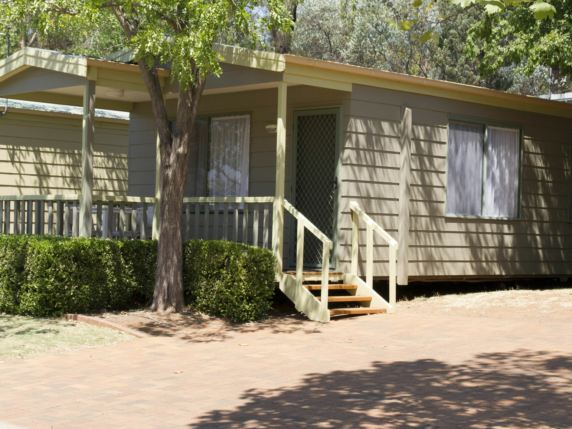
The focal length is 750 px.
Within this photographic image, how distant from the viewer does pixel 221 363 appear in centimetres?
772

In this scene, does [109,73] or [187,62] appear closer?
[187,62]

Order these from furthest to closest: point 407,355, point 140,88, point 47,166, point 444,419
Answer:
point 47,166, point 140,88, point 407,355, point 444,419

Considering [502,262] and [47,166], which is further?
[47,166]

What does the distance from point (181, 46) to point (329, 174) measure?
3.53 meters

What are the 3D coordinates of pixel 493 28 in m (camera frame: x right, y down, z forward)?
(3.65, -3.27, 13.31)

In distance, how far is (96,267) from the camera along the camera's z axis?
33.7ft

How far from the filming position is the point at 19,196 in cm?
1227

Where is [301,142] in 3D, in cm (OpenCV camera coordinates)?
(24, -113, 1180)

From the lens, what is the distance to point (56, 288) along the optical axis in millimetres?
10014

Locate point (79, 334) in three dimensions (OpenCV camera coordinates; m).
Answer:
(-2.49, 1.45, 9.08)

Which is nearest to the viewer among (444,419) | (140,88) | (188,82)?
(444,419)

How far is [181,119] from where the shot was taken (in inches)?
407

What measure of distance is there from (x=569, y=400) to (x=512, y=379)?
78 cm

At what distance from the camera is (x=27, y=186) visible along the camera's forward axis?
15349mm

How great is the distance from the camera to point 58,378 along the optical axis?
7.11 metres

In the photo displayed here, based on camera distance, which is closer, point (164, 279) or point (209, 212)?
point (164, 279)

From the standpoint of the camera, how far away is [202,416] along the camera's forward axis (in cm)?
580

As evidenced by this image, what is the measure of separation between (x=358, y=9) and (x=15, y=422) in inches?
1014

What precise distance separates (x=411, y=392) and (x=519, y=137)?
7.96 meters

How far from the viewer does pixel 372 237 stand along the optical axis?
35.6 ft

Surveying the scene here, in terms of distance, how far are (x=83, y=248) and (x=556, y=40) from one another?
762 cm

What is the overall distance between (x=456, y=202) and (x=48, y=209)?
21.7 ft
